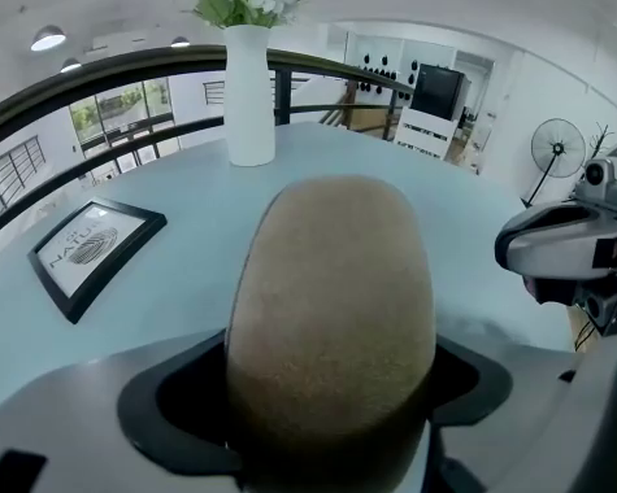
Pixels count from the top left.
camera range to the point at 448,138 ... 90.9 centimetres
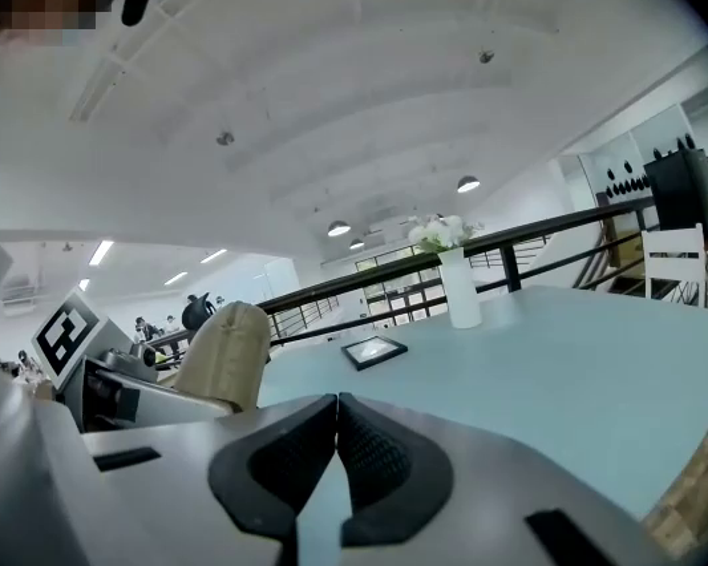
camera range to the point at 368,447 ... 7.0 centimetres
